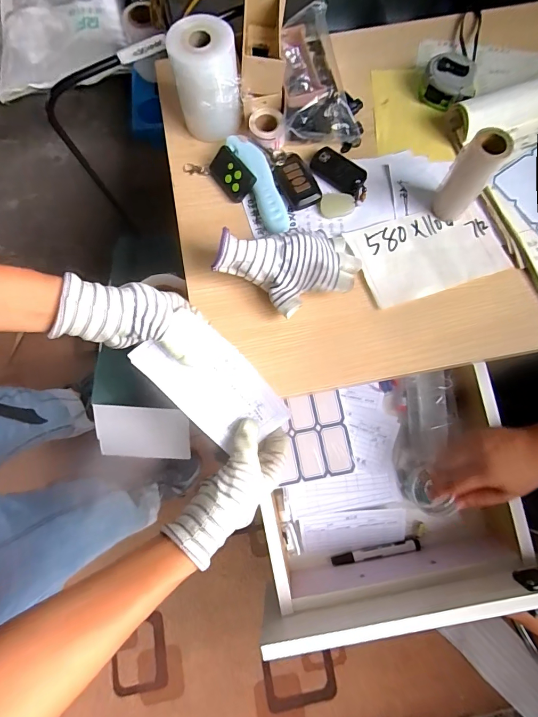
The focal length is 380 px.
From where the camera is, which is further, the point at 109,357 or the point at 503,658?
the point at 503,658

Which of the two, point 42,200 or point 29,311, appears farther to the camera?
point 42,200

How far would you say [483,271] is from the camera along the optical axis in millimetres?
440

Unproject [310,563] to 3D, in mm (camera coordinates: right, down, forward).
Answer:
(63, 307, 569)

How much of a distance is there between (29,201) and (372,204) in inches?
51.41

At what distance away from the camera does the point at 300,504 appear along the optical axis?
0.54m

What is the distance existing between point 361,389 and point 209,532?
1.023ft

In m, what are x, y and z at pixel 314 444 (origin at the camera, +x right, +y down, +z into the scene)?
(0.063, 0.121, 0.533)

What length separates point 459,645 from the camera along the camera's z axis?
3.287ft

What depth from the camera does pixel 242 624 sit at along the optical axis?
1.05 m

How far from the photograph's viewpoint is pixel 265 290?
0.43 meters

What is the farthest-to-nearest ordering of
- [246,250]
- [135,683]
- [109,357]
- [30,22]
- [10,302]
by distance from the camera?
[30,22]
[135,683]
[109,357]
[246,250]
[10,302]

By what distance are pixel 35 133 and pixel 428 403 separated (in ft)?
5.17

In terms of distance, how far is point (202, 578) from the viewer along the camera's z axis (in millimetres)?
1082

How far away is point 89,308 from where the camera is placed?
30.2cm

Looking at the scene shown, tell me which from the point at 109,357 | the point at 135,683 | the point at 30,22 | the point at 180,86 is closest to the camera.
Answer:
the point at 180,86

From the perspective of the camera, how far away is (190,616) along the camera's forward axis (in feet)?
3.46

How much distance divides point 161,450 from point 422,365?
1.815 feet

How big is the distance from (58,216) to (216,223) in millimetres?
1078

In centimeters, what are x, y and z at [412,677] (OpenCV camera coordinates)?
(37.0, 82.3, 98.2)

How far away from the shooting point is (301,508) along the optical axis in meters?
0.54

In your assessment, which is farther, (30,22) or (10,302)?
(30,22)

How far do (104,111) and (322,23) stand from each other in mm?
1186
